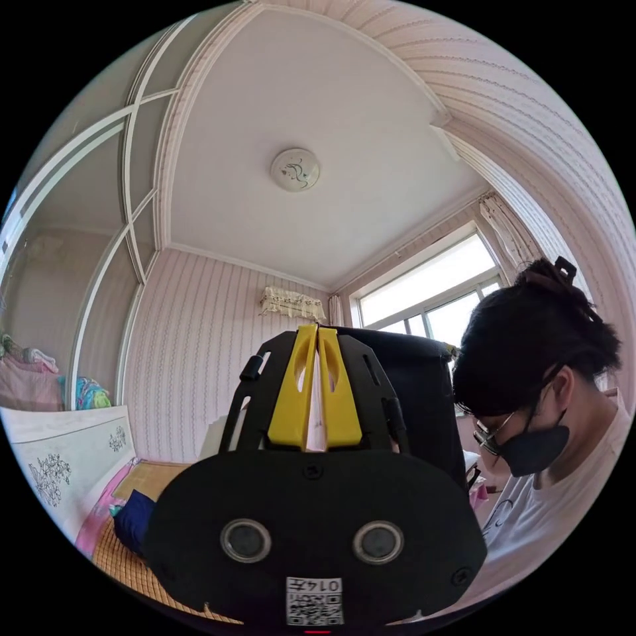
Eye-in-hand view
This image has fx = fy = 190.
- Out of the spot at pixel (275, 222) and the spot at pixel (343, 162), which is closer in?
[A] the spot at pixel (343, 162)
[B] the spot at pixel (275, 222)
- [A] the spot at pixel (343, 162)
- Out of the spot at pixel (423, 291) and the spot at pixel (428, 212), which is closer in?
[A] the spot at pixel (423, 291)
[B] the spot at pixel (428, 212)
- [B] the spot at pixel (428, 212)
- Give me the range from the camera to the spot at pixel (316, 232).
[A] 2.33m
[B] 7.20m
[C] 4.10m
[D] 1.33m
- [A] 2.33m
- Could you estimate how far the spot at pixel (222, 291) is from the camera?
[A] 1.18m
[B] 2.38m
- [B] 2.38m
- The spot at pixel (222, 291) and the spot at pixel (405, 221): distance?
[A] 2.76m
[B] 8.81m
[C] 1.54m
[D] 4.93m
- [A] 2.76m
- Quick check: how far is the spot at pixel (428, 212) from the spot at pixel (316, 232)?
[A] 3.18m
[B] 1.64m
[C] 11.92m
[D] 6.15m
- [B] 1.64m
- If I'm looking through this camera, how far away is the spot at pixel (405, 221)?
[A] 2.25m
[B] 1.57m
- [A] 2.25m
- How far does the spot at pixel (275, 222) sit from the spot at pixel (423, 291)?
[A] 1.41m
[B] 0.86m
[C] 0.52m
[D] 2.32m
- [D] 2.32m
